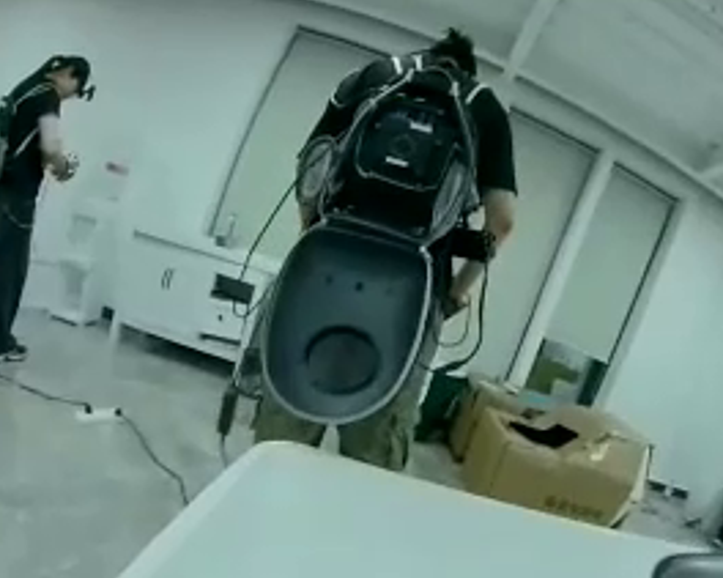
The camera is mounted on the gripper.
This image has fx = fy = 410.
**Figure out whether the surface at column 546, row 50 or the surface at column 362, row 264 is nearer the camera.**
That would be the surface at column 362, row 264.

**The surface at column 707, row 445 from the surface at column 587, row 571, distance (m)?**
My estimate is 3.61 m.

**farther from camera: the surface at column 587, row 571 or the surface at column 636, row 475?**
Farther: the surface at column 636, row 475

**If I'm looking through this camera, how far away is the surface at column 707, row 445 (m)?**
The camera is 2.78 m from the surface at column 707, row 445.

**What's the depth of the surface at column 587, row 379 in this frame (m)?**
The surface at column 587, row 379 sits about 3.20 m away.

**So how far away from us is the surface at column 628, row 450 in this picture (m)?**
That's 1.64 m.

